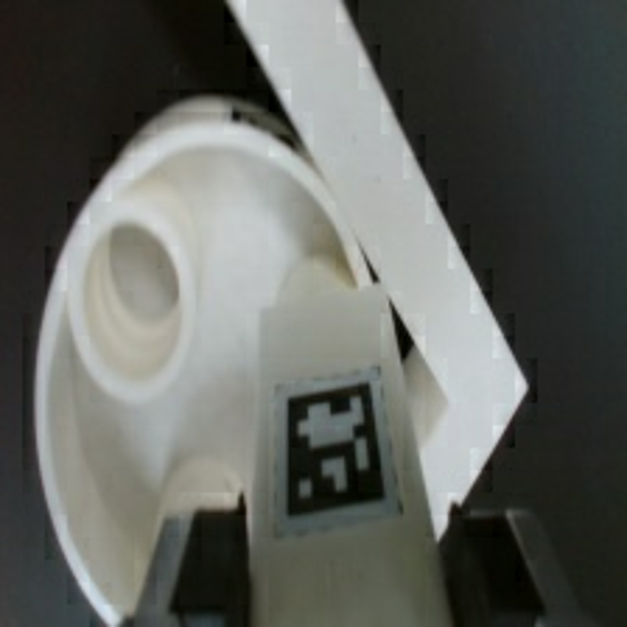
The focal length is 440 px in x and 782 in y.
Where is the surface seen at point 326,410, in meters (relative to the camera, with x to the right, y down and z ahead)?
(0.002, 0.011, 0.084)

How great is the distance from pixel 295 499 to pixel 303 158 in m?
0.06

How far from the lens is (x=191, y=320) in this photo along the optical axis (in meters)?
0.14

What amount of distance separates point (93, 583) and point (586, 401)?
19.1cm

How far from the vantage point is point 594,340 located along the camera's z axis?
7.18 inches

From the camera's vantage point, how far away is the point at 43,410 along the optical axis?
0.397 ft

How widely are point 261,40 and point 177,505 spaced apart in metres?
0.09

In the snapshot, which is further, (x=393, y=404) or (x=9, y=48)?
(x=9, y=48)

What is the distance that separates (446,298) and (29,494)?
0.15m

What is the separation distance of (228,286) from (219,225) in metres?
0.01

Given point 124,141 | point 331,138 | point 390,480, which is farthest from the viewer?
point 124,141

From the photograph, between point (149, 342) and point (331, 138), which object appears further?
point (149, 342)

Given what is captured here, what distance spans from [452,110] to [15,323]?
0.15 metres

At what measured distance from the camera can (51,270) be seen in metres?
0.14

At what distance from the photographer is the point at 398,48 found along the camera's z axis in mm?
147

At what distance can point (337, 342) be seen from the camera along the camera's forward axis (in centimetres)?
9.2

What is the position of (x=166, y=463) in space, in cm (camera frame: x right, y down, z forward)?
(-5.2, 3.0, 15.1)

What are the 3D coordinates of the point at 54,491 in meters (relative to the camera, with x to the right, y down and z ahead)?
(-0.075, 0.029, 0.126)

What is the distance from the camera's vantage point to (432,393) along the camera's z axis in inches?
5.88

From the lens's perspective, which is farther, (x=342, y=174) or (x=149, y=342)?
(x=149, y=342)

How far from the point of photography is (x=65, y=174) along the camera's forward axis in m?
0.14

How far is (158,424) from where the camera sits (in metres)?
0.15

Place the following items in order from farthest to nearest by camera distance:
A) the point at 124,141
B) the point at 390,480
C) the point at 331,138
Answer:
the point at 124,141, the point at 331,138, the point at 390,480
